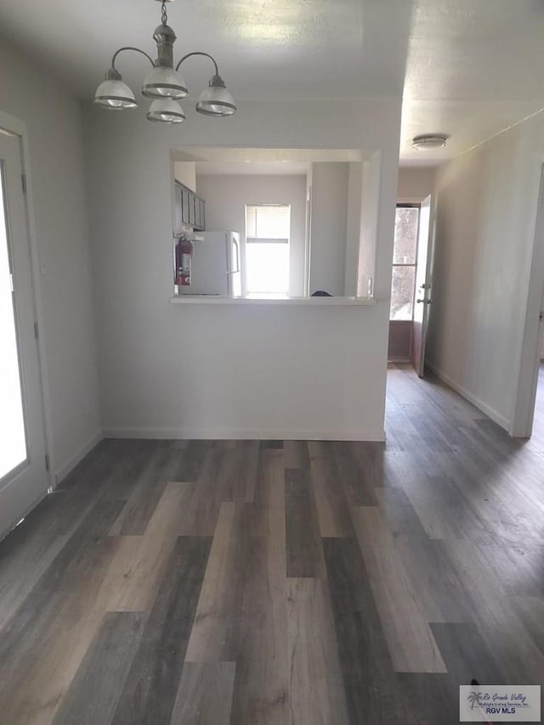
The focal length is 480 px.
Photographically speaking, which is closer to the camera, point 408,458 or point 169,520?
point 169,520

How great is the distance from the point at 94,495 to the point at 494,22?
3309mm

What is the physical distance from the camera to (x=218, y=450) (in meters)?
3.67

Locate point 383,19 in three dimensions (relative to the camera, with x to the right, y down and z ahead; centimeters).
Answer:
(52, -159, 221)

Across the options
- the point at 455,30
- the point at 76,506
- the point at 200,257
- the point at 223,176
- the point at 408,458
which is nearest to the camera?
the point at 455,30

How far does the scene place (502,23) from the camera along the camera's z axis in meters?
2.22

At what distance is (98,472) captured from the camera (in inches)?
130

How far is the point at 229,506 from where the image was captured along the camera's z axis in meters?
2.82

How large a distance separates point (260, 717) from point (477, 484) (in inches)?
84.6

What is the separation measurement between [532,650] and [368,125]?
323cm

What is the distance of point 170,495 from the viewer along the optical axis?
296cm

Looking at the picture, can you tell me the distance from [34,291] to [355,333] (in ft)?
7.39

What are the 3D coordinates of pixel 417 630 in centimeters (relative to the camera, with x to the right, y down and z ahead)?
(58, 107, 190)

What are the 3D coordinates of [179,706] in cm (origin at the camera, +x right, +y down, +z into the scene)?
(-30, 114, 157)

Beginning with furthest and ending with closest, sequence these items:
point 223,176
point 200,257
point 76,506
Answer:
1. point 223,176
2. point 200,257
3. point 76,506

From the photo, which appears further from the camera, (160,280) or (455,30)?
(160,280)

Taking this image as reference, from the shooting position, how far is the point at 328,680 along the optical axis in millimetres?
1676

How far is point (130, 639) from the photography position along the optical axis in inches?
72.7

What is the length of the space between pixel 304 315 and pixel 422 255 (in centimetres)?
271

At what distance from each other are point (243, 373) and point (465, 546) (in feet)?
6.65

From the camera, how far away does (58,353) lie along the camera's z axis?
3117mm

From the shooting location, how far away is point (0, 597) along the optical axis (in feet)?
6.75

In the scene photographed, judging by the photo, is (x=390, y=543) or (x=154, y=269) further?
(x=154, y=269)
